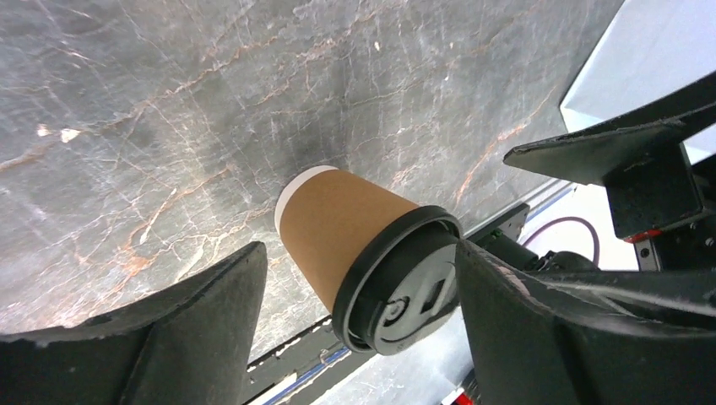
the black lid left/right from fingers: 1.7 centimeters to the right
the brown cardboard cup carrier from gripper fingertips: 2.1 centimeters
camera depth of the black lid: 16.7 centimeters
